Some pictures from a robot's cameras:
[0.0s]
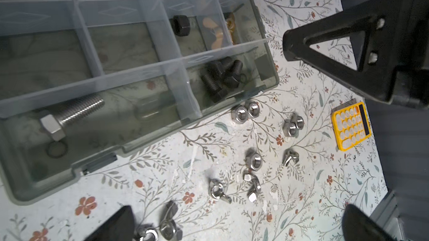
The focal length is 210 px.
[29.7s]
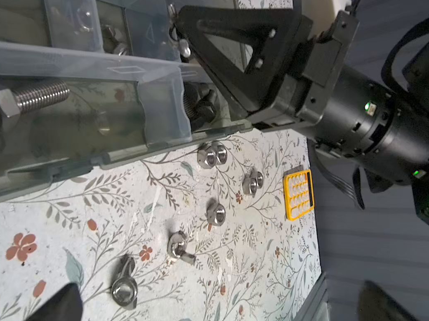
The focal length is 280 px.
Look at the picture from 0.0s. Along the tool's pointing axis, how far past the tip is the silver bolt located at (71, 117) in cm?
Around 10.4 cm

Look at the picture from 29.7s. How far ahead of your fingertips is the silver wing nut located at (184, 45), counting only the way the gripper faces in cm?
Around 14.3 cm

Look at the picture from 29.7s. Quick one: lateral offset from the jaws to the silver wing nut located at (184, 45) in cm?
Left 2.2 cm

